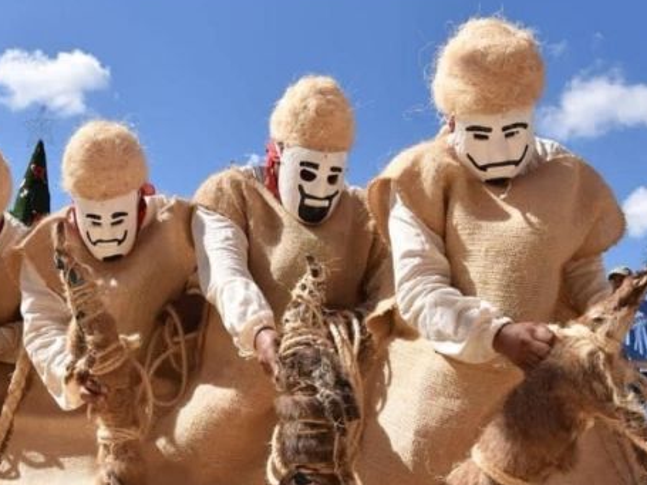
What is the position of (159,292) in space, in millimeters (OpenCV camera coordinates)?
(-657, 200, 3419)

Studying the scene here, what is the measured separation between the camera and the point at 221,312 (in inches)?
116

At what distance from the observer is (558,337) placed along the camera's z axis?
230cm

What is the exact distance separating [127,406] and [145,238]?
0.72 meters

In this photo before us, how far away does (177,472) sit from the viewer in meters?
3.11

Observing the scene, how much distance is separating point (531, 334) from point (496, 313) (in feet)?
0.55

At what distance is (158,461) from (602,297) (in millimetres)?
1688

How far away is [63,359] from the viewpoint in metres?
3.21

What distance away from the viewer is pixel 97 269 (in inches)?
135

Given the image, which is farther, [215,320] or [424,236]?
[215,320]

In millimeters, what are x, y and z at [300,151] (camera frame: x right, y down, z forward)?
(-85, -338, 3190)

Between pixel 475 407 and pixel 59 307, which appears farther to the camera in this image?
pixel 59 307

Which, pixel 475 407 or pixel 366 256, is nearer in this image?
pixel 475 407

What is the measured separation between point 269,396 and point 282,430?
2.07 ft

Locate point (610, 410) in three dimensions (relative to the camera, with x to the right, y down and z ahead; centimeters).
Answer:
(72, 42, 218)

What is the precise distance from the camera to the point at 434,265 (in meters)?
2.70

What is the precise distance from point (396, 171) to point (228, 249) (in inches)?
27.6

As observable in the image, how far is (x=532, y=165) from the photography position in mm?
2911

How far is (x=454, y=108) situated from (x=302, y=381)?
1059mm

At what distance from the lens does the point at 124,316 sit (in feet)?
11.0

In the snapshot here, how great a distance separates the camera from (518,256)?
270cm
